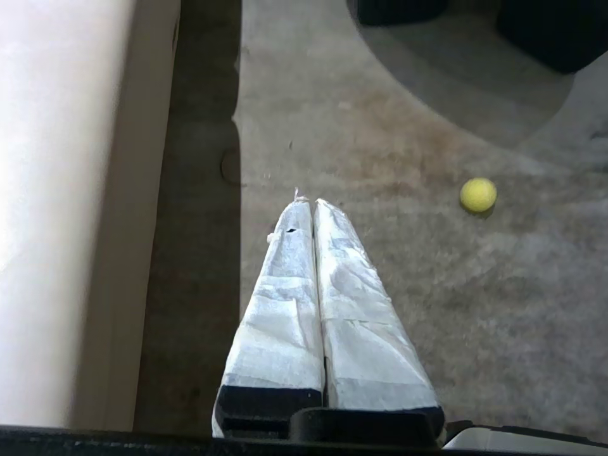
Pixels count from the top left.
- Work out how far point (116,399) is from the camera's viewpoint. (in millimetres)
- approximately 378 millimetres
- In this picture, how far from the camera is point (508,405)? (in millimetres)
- approximately 709 millimetres
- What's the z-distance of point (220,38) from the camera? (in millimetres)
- approximately 977 millimetres
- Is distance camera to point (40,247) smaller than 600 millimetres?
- yes
